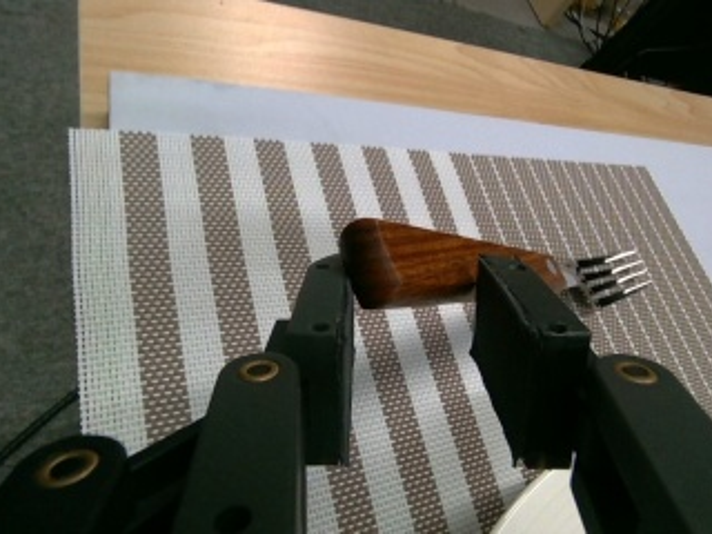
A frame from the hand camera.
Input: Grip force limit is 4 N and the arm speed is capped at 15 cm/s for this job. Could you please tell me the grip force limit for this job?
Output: 4 N
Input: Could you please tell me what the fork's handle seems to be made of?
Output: Brown wood
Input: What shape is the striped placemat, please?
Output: Rectangular
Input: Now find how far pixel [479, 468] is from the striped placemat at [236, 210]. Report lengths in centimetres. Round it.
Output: 12 cm.
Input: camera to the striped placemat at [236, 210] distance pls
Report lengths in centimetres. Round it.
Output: 17 cm.
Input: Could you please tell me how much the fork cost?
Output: I'm sorry, but the photo can't tell me the fork's price.
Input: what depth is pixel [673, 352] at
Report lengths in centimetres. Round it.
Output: 22 cm.
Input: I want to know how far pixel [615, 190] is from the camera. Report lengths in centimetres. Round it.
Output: 26 cm.
